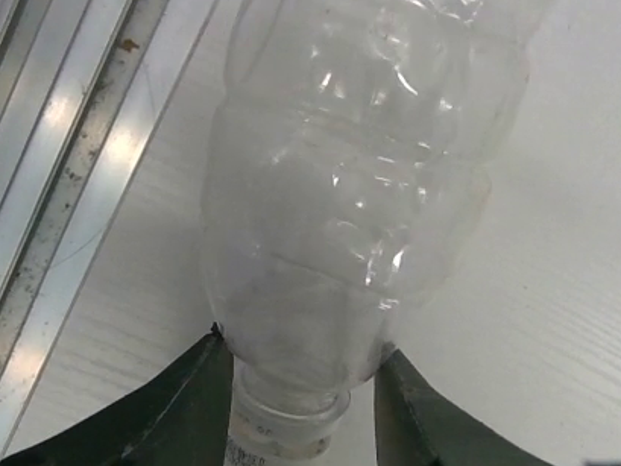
Measured point to point, pixel (x=199, y=352) and the scuffed aluminium rail at (x=35, y=141) are 0.076 meters apart.
Comparing how far pixel (x=37, y=462) and the scuffed aluminium rail at (x=35, y=141) are from the camera, the farther is the scuffed aluminium rail at (x=35, y=141).
Weighing pixel (x=85, y=354) against pixel (x=263, y=88) for camera distance, the nearer is pixel (x=263, y=88).
Pixel (x=609, y=160) lies at roughly 0.174 meters from the camera.
When pixel (x=433, y=431) and pixel (x=199, y=352) are compared by distance to the camera, the closer is pixel (x=433, y=431).
